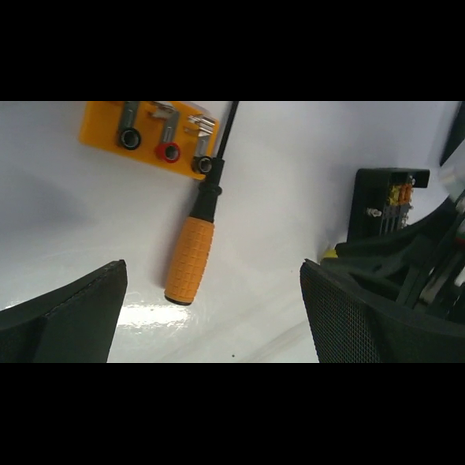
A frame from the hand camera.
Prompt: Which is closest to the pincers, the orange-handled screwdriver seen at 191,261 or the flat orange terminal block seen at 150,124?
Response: The orange-handled screwdriver.

